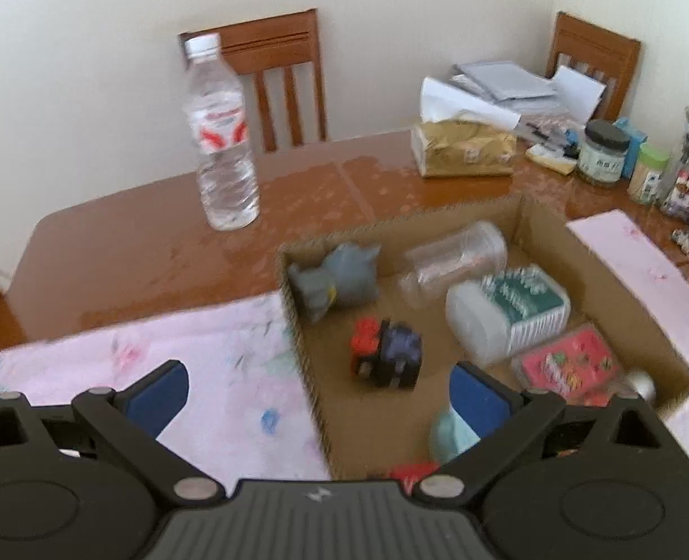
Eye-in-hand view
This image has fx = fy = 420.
<question>Quick one: depth of the point at (455,346) (metres)? Return JSON.</question>
<answer>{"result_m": 0.32}</answer>
<question>Work out how far the point at (584,515) is from the camera's viewpoint. Use metres. Return JSON.</question>
<answer>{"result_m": 0.05}</answer>
<question>Could you check which is nearer to the camera, the point at (407,466) or the point at (53,39)? Return JSON.</question>
<answer>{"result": "point at (407,466)"}</answer>
<question>How far away from the viewer does the point at (70,3) sit (metres)? Return JSON.</question>
<answer>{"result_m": 0.74}</answer>
<question>Tell me the distance between the camera and the point at (157,107). Use metres. Return JSON.</question>
<answer>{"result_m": 1.04}</answer>
